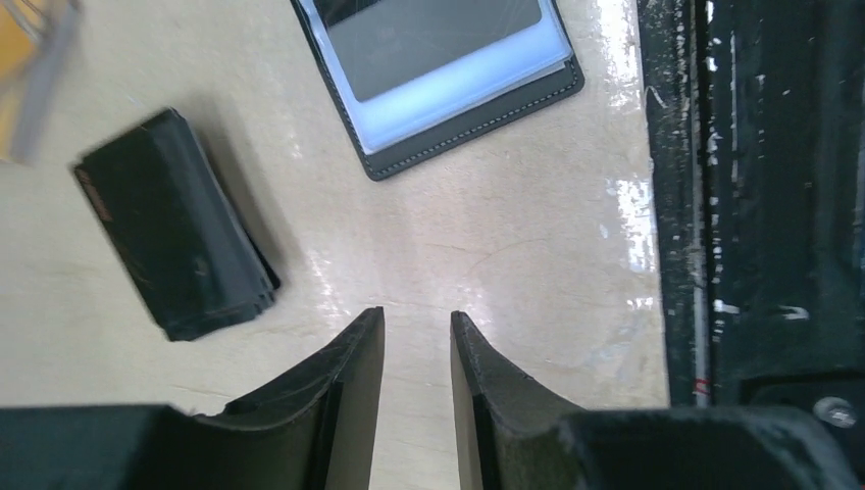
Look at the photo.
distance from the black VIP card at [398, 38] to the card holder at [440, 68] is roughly 2 cm
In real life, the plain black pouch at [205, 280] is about 10 cm long.
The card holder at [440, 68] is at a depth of 19 cm.
